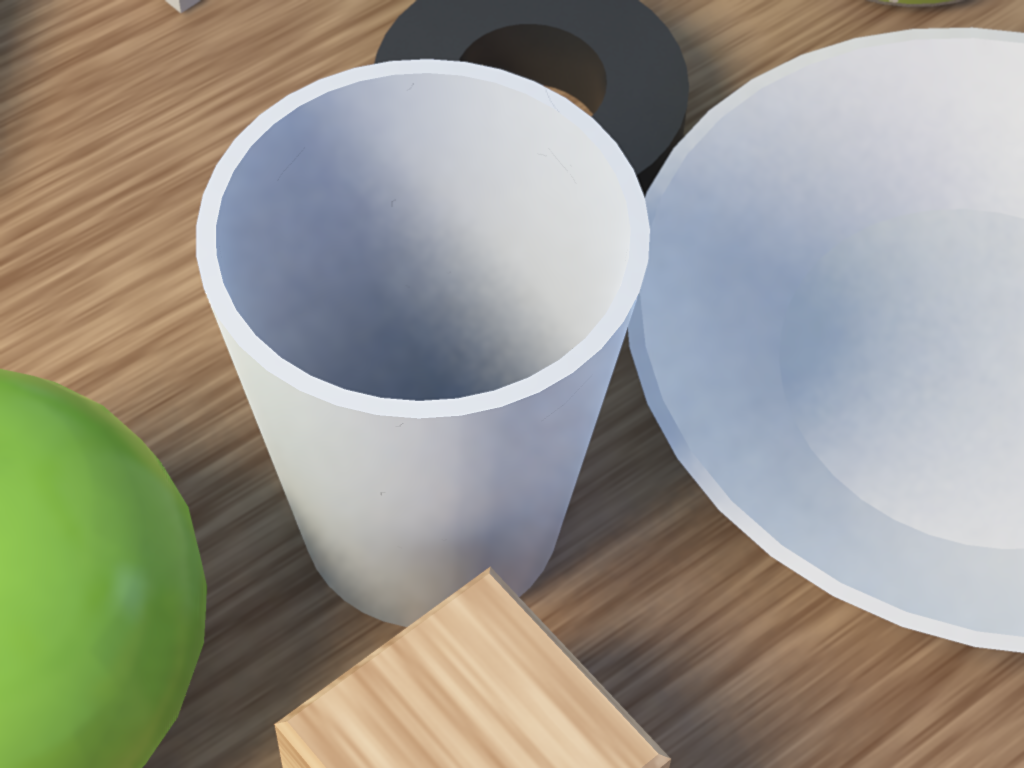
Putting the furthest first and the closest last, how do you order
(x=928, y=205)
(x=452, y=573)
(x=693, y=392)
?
1. (x=928, y=205)
2. (x=693, y=392)
3. (x=452, y=573)

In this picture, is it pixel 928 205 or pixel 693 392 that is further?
pixel 928 205

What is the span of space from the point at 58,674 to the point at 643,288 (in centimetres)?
14.0

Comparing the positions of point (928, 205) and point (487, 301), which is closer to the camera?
point (487, 301)

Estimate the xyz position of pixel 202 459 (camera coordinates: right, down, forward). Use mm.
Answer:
(-60, 15, 391)

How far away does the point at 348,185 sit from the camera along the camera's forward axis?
0.344 m

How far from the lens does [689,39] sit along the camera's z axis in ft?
1.494

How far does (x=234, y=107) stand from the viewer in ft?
1.448

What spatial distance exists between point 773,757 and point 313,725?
0.091 m

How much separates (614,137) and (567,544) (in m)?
0.087

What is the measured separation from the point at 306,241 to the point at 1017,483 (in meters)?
0.145

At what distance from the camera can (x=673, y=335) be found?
1.266 feet

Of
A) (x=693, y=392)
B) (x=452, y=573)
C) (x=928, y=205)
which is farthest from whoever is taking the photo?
(x=928, y=205)

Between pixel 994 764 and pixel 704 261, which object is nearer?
pixel 994 764

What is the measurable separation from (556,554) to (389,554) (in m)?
0.049

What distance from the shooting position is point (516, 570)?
361 millimetres

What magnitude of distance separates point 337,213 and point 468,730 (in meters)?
0.093

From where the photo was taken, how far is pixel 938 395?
398 mm

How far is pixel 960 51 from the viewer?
0.424 meters

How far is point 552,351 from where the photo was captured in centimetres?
36.3

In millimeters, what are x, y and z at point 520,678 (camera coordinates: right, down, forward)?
(1, 47, 319)

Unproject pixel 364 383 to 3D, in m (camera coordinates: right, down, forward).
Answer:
(-0.028, 0.000, 0.383)

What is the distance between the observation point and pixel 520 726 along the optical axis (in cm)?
31.4
